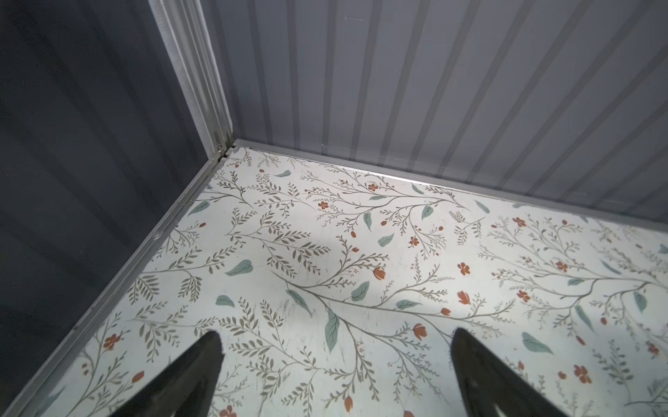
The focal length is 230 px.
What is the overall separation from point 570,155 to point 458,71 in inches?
9.03

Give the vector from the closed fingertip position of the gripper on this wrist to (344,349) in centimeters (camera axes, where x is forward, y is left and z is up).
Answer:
(14.9, -1.3, -8.7)

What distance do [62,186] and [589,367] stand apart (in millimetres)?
604

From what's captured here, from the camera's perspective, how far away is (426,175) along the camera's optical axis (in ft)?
1.49

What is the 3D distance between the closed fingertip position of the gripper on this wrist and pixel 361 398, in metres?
0.17

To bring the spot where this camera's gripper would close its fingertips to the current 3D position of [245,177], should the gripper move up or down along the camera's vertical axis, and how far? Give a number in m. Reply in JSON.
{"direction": "up", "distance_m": 0.099}

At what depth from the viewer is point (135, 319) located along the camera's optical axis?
0.25 meters

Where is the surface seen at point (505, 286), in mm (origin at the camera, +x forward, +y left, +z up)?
(301, -222, -95)

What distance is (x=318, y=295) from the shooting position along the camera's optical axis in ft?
0.90

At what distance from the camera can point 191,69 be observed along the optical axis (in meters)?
0.38

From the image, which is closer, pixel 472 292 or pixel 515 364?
pixel 515 364

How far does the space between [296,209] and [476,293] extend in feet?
0.86

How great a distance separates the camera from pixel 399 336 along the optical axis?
10.04 inches

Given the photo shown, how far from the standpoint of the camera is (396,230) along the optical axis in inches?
13.50

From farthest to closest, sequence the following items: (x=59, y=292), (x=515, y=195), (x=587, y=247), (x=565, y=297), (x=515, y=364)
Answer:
1. (x=515, y=195)
2. (x=587, y=247)
3. (x=565, y=297)
4. (x=59, y=292)
5. (x=515, y=364)

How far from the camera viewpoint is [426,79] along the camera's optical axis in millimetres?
341

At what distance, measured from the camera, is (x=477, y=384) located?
0.08 metres

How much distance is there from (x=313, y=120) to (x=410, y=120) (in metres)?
0.17

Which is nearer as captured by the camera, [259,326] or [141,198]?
[259,326]

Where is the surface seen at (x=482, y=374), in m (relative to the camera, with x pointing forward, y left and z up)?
(0.075, -0.048, -0.050)

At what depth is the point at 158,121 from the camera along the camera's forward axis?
0.36m

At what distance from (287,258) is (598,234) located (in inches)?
18.97

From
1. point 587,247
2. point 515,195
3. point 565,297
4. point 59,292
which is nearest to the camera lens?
point 59,292

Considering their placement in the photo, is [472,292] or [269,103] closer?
[472,292]

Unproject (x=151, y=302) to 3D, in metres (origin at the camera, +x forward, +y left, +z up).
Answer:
(0.257, 0.200, -0.097)

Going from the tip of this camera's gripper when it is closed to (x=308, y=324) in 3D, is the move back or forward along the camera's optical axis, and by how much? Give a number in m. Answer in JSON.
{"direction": "forward", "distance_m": 0.160}

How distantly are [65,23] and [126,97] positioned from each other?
0.269 feet
